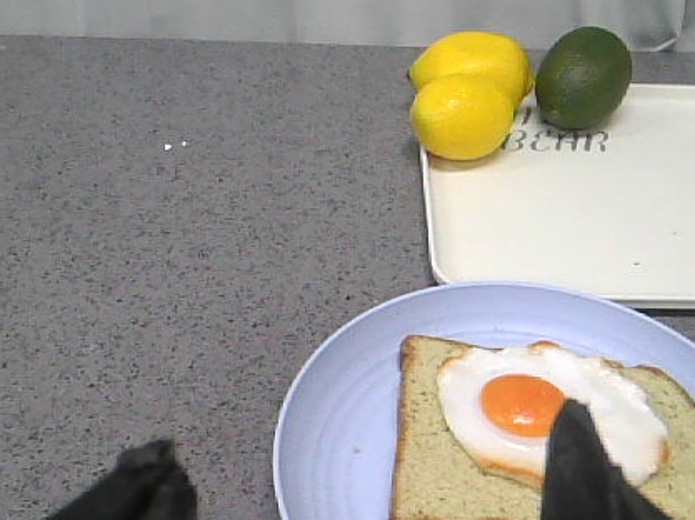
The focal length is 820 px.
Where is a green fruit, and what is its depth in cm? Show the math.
Location: (585, 72)
Endpoints: (583, 27), (583, 127)
Apparent span = 127 - 27 = 100 px
Real span ≈ 7.2 cm
Depth = focal length * real span / apparent span = 820 * 7.2 / 100 = 59.0 cm
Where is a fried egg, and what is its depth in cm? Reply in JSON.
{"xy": [504, 397], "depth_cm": 36.5}
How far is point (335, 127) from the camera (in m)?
0.617
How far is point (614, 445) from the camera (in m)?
0.349
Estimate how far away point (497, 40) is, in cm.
59.3
